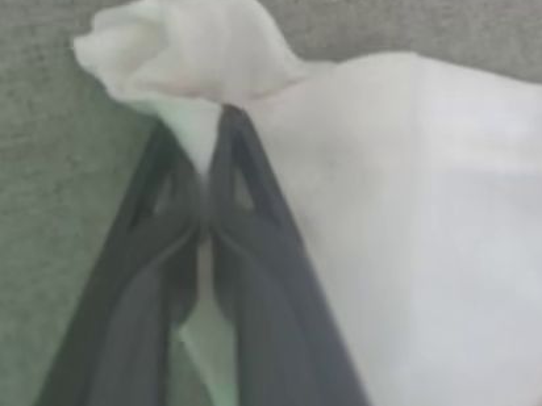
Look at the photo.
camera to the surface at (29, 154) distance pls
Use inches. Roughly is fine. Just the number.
4
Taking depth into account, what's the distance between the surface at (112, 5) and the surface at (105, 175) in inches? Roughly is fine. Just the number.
1
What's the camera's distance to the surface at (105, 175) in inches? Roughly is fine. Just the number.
4
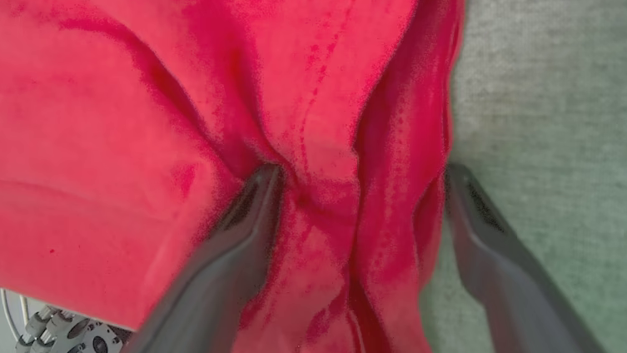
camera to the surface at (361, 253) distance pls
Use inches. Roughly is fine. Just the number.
4
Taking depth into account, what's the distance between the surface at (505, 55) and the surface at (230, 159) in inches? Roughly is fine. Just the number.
3
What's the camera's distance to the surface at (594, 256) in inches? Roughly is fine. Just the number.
3
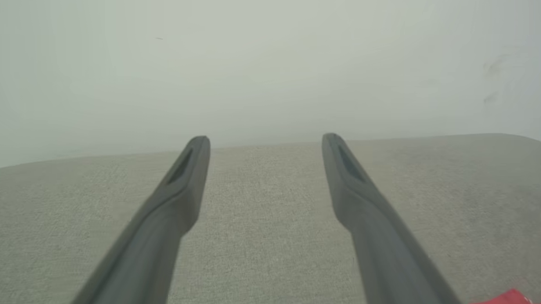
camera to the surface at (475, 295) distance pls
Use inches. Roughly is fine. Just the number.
11
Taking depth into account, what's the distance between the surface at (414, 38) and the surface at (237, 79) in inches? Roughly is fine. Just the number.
17
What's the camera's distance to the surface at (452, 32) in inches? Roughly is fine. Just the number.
25
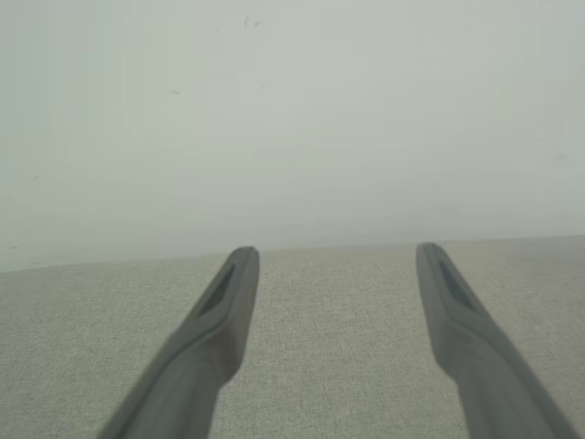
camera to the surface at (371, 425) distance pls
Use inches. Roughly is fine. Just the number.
10
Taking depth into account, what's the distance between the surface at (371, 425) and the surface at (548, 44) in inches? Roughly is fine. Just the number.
24
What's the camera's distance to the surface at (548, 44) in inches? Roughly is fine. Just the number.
22
